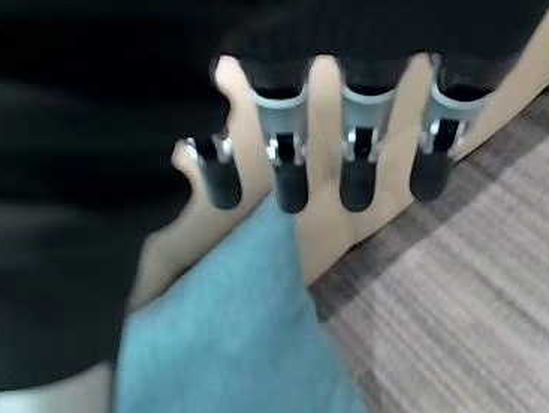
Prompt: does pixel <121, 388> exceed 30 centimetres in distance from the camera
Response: yes

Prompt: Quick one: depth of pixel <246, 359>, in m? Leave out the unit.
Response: 0.399

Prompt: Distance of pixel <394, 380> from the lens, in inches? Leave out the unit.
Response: 23.1

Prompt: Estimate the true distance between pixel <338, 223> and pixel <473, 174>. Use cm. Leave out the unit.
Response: 27.6

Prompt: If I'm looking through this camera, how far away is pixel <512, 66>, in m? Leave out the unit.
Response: 0.099

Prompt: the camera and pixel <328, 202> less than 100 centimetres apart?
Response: yes

